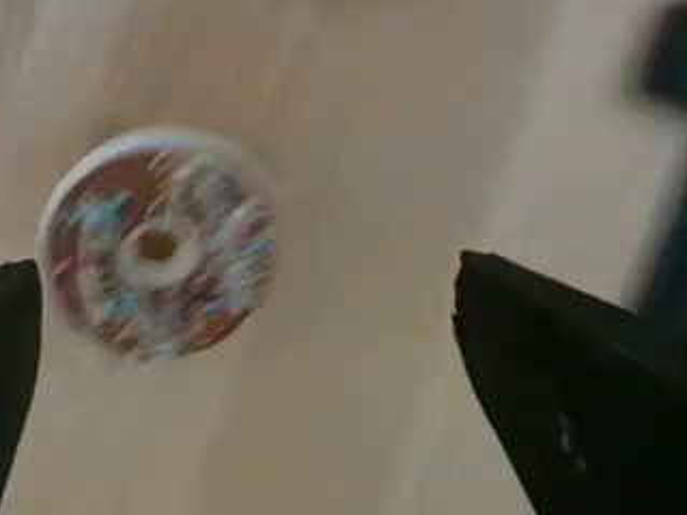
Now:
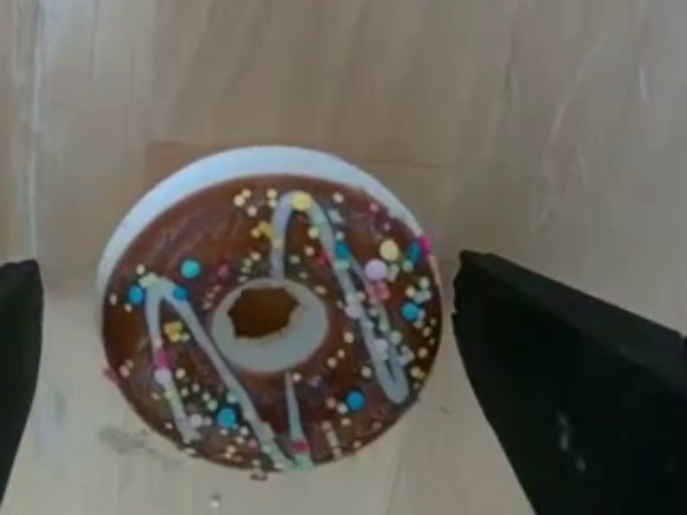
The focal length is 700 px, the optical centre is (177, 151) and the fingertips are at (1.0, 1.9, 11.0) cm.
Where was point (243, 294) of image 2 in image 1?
[144, 233]
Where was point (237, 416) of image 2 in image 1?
[134, 302]
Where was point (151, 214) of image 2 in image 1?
[92, 165]
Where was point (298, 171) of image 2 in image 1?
[198, 140]
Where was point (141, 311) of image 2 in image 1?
[76, 230]
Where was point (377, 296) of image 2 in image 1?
[236, 236]
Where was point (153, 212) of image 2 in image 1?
[94, 163]
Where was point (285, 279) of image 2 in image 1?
[173, 223]
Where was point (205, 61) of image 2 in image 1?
[144, 66]
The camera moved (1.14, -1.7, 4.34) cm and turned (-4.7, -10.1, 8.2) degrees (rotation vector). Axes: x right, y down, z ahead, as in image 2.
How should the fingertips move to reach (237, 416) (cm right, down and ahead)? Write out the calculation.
Match in image 1: (134, 302)
Lens distortion: small
Corrected for the turn = (134, 302) rotated by (4.7, 10.1, -8.2) degrees = (275, 239)
Parallax in y = 239 - 416 = -177 px
Pixels from centre = 239 - 151 = 88 px
Depth = (focal length · move down - pixels from centre · move ahead) / parallax = (700 · (-1.7) - 88 · 4.34) / (-177) = (-1190 - 381.92) / (-177) = -1571.92 / (-177) = 8.9 cm
Right of the camera = (x - centre x) · depth / focal length = (237 - 177) · 8.9 / 700 = 0.8 cm
Down from the camera = (y - centre y) · depth / focal length = (416 - 151) · 8.9 / 700 = 3.4 cm
From the fingertips = (right, down, depth) - fingertips = (0.8, 3.4, 8.9) - (1.0, 1.9, 11.0) = (-0.2, 1.5, -2.1) cm
Is that point where the fingertips would close? yes
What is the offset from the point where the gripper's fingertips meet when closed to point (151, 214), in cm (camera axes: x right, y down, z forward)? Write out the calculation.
Match in image 1: (92, 165)
Lens distortion: small
Corrected for the turn = (92, 165) rotated by (4.7, 10.1, -8.2) degrees = (214, 111)
Parallax in y = 111 - 214 = -103 px
Pixels from centre = 111 - 151 = -40 px
Depth = (focal length · move down - pixels from centre · move ahead) / parallax = (700 · (-1.7) - (-40) · 4.34) / (-103) = (-1190 - (-173.6)) / (-103) = -1016.4 / (-103) = 9.9 cm
Right of the camera = (x - centre x) · depth / focal length = (151 - 177) · 9.9 / 700 = -0.4 cm
Down from the camera = (y - centre y) · depth / focal length = (214 - 151) · 9.9 / 700 = 0.9 cm
From the fingertips = (right, down, depth) - fingertips = (-0.4, 0.9, 9.9) - (1.0, 1.9, 11.0) = (-1.4, -1.0, -1.1) cm
Is that point where the fingertips would close? maybe
